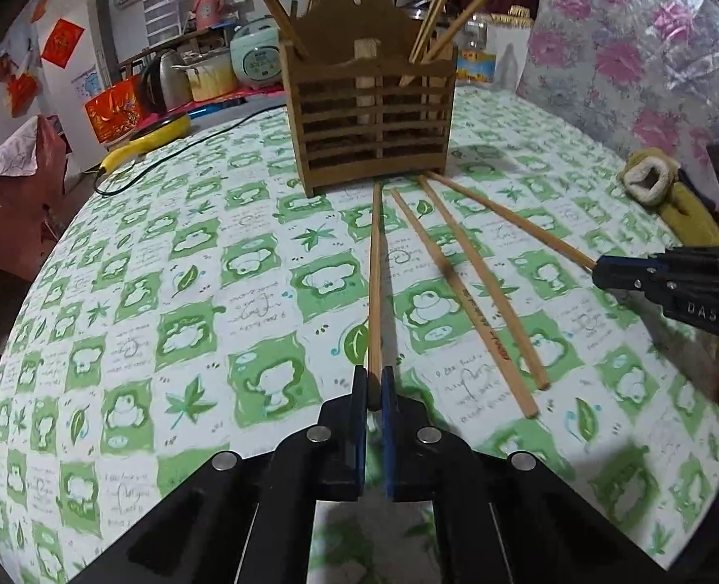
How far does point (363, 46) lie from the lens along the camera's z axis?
196 millimetres

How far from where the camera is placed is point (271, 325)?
16.3 cm

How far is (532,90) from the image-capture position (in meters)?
0.587

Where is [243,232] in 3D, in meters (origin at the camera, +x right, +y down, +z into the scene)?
(-0.091, -0.046, 0.222)

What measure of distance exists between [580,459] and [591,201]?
0.283 m

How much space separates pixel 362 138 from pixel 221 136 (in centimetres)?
31.1

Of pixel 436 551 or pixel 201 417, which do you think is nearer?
pixel 436 551

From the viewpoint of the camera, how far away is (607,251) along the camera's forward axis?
7.86 inches

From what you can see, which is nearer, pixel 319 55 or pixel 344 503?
pixel 344 503

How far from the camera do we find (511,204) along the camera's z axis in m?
0.242

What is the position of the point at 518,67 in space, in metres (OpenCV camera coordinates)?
(0.463, -0.679, 0.629)

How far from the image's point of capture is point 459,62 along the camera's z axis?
24.39 inches

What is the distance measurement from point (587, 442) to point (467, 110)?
539mm

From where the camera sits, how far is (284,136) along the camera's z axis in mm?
373

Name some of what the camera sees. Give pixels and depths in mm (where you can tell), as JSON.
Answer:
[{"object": "chopstick", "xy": [375, 268], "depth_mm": 186}, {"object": "black cable", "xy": [174, 154]}, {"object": "brown slatted wooden holder", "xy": [372, 120], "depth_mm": 225}]

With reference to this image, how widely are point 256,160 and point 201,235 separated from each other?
146 mm

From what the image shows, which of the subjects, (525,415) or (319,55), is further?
(319,55)

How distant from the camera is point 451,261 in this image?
0.633ft
